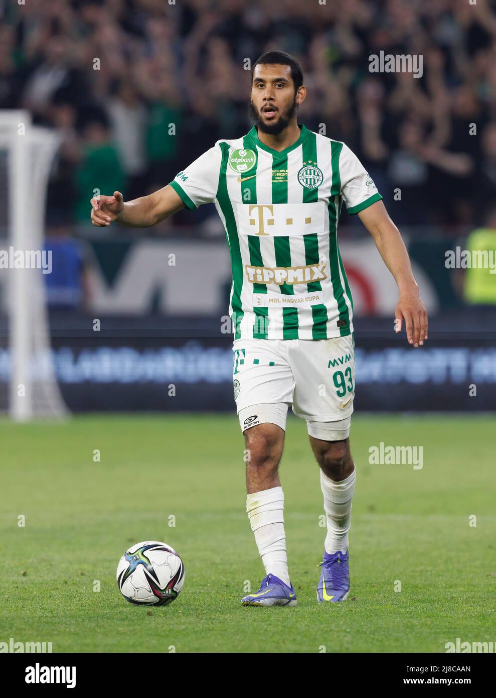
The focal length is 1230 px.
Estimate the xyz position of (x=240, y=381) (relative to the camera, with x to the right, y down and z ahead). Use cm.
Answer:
(-3, 15, 541)

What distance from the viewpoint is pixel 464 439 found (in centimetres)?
1271

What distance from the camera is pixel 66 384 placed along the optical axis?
1479 cm

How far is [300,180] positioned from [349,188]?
227 mm

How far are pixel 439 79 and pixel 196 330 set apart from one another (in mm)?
5519

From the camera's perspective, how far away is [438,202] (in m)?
17.0

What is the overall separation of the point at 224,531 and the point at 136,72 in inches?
427

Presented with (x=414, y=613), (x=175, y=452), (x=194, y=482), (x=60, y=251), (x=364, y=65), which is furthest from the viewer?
(x=364, y=65)

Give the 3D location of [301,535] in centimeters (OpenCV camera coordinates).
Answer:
(33, 116, 762)

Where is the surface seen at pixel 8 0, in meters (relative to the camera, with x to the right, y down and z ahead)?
(-3.52, -5.11, 18.00)

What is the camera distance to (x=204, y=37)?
1781 centimetres

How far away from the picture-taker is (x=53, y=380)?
572 inches

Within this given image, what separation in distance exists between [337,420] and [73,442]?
7460 millimetres

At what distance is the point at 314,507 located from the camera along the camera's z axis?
8703mm

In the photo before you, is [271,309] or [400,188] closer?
[271,309]

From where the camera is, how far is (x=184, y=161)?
16.8 m

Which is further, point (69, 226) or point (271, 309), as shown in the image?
point (69, 226)

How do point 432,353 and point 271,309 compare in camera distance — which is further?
point 432,353

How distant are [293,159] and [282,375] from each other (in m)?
0.96

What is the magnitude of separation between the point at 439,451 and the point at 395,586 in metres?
6.06

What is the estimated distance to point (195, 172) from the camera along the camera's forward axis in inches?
217

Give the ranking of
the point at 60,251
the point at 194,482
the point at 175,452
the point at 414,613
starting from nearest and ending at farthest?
1. the point at 414,613
2. the point at 194,482
3. the point at 175,452
4. the point at 60,251

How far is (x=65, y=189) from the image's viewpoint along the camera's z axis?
1695cm
